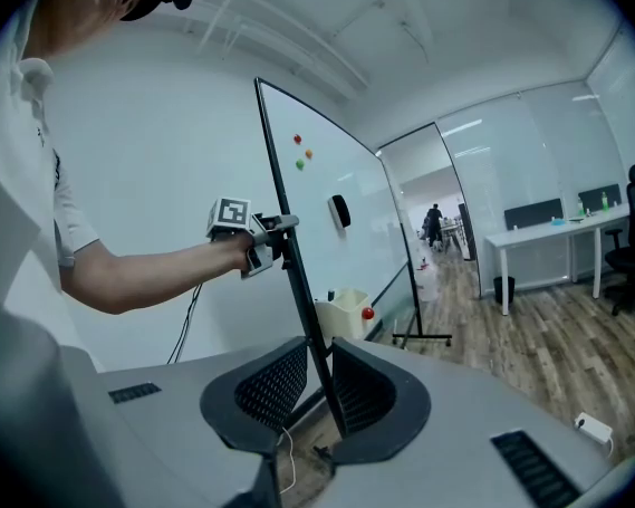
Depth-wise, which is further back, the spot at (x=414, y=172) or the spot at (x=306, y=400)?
The spot at (x=414, y=172).
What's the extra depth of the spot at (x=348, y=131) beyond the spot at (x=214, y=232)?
190.8 centimeters.
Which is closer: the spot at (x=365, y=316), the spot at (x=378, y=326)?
The spot at (x=365, y=316).
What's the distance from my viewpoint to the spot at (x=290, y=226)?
38.3 centimeters.
